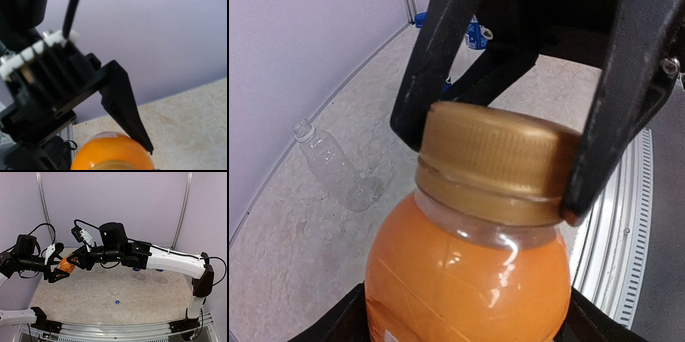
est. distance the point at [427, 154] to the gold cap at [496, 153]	20 millimeters
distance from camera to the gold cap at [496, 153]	53 millimeters
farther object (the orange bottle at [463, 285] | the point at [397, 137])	The point at [397, 137]
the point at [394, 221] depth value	67 millimeters
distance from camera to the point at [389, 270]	62 millimeters
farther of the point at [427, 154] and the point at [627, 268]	The point at [627, 268]
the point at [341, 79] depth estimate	689 millimeters
